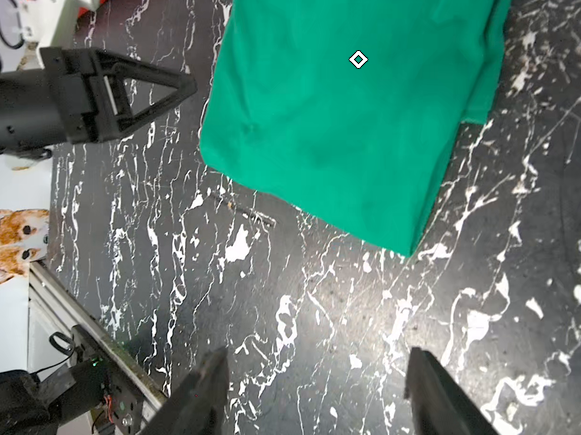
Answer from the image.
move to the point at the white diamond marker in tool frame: Right by 2.6 centimetres; up by 6.2 centimetres; forward by 17.2 centimetres.
